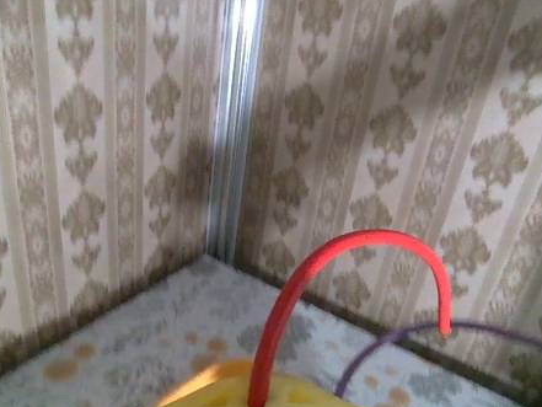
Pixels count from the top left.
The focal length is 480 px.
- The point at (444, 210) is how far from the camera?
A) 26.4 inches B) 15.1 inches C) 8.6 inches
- A) 26.4 inches
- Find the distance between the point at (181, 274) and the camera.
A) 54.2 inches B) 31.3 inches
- B) 31.3 inches
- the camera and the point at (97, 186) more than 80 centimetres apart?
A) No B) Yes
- A) No
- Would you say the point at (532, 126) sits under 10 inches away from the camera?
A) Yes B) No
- B) No
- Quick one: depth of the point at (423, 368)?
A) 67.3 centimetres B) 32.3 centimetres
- A) 67.3 centimetres
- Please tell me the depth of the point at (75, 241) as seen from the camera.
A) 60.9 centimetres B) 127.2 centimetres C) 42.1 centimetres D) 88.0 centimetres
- A) 60.9 centimetres
